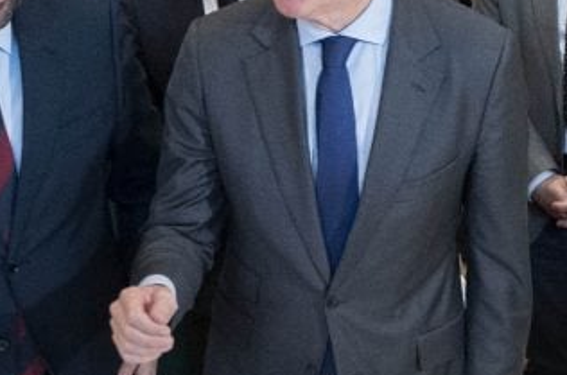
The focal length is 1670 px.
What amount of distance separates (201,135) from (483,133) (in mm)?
408

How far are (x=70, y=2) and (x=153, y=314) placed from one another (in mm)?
554

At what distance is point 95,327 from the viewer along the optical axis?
97.2 inches

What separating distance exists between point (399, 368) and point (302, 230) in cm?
25

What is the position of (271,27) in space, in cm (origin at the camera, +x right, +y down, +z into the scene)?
(-2, -23, 243)

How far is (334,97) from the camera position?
2.39m

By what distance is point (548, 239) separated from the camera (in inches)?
138

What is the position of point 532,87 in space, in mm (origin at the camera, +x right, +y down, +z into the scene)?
(512, -208, 3489)

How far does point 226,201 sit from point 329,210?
6.8 inches

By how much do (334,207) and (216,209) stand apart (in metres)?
0.18

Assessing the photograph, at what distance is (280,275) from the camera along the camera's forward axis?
7.85 feet

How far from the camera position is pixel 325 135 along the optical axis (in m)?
2.39

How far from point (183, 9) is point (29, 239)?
0.82m

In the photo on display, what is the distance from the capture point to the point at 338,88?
239cm

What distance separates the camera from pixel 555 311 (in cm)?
355

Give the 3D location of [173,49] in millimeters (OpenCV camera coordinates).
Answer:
(-203, -255, 3061)

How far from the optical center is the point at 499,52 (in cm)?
245

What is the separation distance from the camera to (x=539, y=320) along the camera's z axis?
358 centimetres
